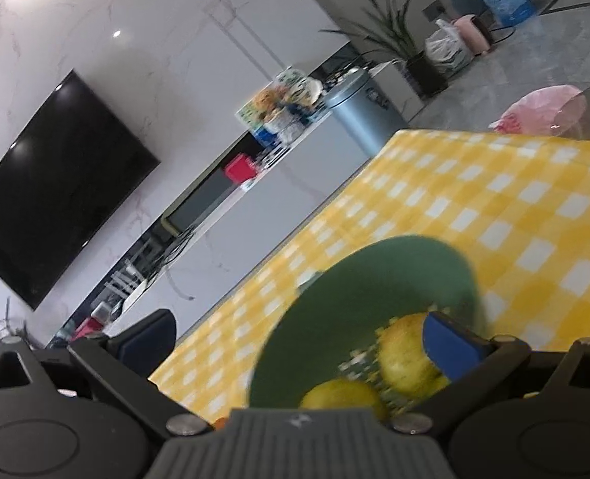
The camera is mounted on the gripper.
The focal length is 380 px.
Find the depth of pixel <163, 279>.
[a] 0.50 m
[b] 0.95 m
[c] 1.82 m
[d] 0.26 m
[c]
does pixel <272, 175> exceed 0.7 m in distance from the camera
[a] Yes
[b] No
[a]
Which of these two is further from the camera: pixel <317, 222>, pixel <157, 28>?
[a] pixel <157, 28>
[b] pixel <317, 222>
[a]
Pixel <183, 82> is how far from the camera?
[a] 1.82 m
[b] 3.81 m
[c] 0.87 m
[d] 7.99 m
[a]
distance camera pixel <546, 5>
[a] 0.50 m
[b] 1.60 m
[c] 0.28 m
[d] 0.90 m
[b]
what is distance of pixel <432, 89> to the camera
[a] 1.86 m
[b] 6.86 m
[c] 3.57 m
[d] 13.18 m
[a]
